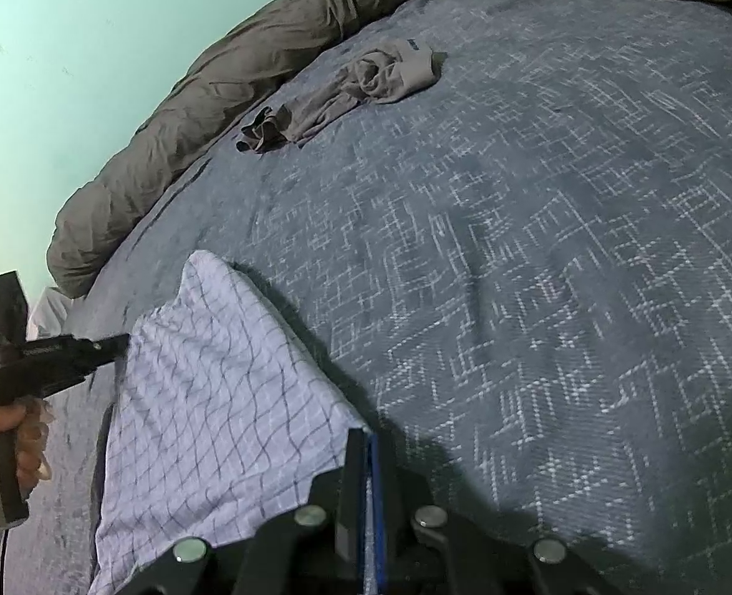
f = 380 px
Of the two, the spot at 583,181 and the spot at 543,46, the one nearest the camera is the spot at 583,181.
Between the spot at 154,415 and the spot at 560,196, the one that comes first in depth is the spot at 560,196.
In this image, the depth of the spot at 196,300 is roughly 0.277 m.
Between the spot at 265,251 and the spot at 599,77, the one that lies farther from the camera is the spot at 265,251.
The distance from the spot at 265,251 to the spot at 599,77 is 0.256 m.
